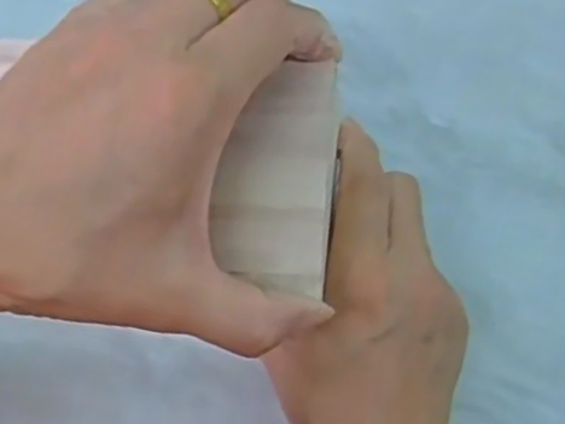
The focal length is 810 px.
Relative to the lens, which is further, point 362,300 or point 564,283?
point 564,283

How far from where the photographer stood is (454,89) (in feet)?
1.35

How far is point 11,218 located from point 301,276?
0.312 feet

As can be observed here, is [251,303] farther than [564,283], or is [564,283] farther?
[564,283]

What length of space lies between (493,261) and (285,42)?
18.3cm

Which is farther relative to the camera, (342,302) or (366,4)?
(366,4)

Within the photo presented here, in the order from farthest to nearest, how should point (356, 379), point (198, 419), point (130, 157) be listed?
point (198, 419)
point (356, 379)
point (130, 157)

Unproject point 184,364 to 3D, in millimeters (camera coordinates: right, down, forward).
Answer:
(-48, 74, 397)

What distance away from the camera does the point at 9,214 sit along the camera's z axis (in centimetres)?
23.4

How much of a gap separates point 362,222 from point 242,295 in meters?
0.08

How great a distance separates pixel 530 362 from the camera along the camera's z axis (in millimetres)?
383

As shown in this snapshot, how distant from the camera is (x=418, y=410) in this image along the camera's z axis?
320mm

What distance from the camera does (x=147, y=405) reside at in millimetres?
394

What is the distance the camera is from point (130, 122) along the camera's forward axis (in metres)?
0.24

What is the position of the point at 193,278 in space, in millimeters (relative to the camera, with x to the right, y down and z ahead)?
(-27, 20, 251)

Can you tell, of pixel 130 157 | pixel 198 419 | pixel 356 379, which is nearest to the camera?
pixel 130 157

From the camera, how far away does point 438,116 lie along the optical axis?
411 mm

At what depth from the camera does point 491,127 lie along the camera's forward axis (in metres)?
0.41

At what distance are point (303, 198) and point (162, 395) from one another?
0.16m

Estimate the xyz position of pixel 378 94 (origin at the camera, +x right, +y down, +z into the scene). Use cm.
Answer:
(4.9, -5.9, 41.5)

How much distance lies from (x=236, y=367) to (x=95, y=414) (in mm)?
70

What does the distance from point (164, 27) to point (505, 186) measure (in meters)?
0.21

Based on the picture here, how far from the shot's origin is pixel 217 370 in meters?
0.39
